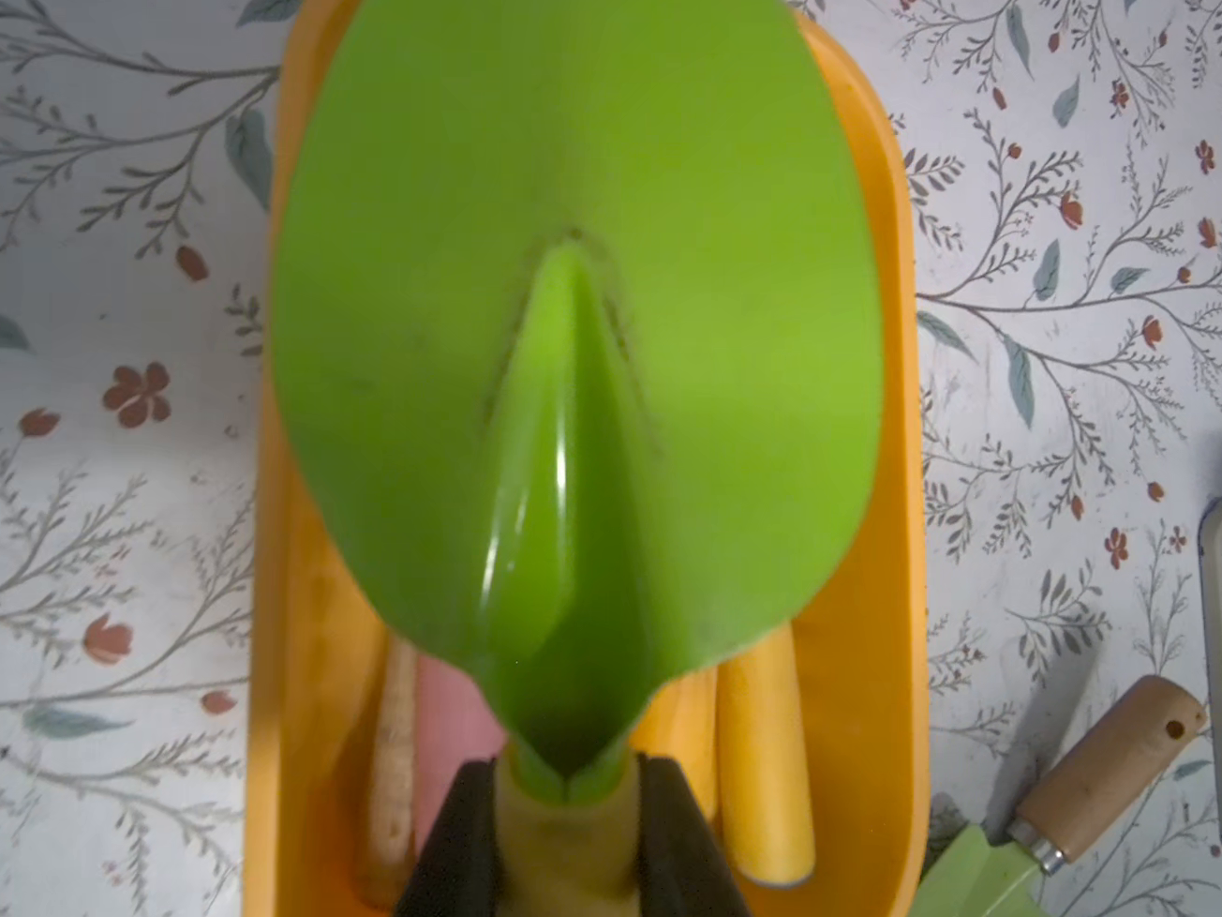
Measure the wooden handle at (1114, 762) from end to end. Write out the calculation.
True size ~ 7.8 cm
Edge pixels: (1044, 837), (1184, 689)
Apparent size = sqrt((1184 - 1044)**2 + (837 - 689)**2) = 204 px
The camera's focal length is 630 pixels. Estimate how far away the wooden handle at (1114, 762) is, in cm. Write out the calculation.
Distance = focal length * true size / apparent size = 630 * 7.8 / 204 = 24.1 cm
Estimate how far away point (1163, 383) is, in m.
0.31
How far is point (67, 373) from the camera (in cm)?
16.4
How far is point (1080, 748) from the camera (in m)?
0.25
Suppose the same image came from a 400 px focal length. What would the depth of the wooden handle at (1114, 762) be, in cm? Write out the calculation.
Distance = focal length * true size / apparent size = 400 * 7.8 / 204 = 15.3 cm
